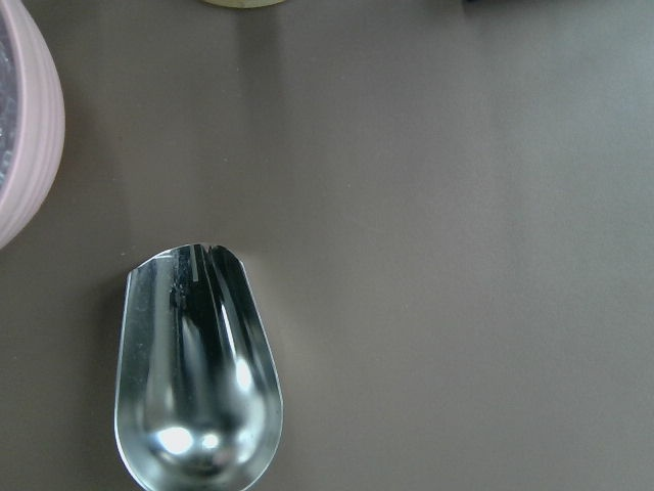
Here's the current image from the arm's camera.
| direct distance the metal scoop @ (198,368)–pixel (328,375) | 0.08 m |
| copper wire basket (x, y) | Not in frame |
